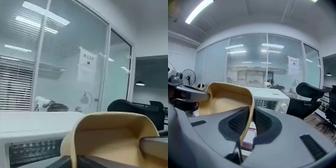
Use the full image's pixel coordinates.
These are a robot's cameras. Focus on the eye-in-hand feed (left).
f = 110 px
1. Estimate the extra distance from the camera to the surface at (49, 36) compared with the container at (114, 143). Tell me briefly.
Something like 0.99m.
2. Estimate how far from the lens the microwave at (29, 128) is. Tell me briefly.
0.27m or so.
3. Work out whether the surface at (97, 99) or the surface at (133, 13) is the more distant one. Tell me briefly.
I think the surface at (133, 13).
